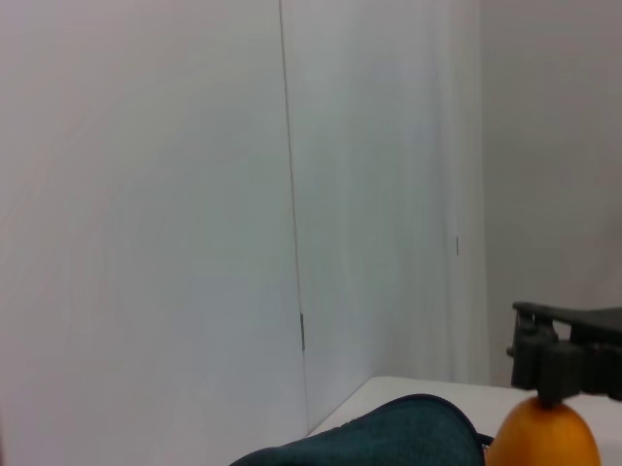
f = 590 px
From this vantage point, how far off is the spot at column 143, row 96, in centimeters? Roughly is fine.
46 centimeters
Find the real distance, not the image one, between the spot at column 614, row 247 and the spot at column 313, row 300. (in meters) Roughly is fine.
1.24 meters
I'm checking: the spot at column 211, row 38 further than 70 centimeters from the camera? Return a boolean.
False
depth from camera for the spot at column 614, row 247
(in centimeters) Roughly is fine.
163 centimeters
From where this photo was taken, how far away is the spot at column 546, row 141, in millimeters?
1669 millimeters
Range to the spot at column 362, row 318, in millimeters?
864 millimeters
